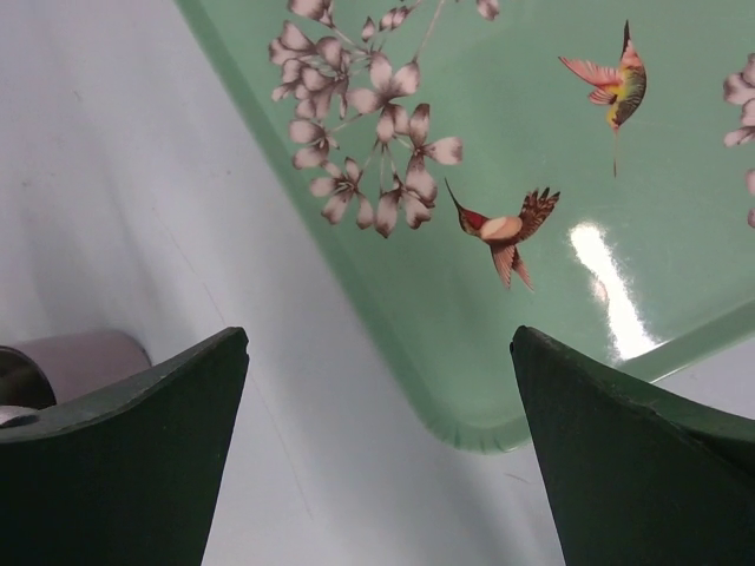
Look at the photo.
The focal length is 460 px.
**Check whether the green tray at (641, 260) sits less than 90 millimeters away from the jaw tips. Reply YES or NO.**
NO

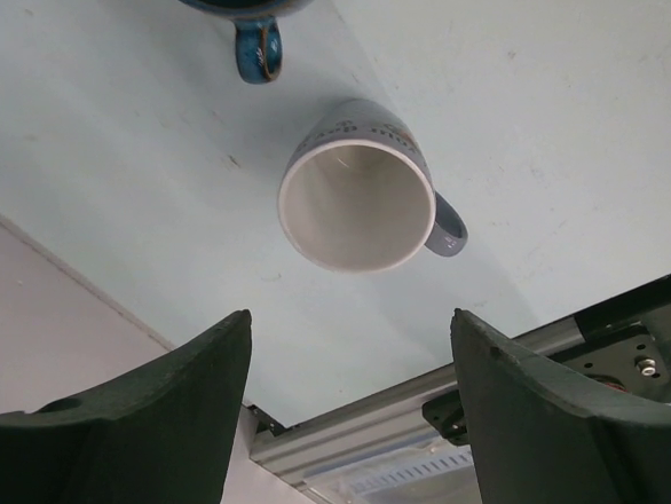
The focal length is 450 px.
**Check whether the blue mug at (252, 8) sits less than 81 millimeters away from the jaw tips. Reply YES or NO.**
NO

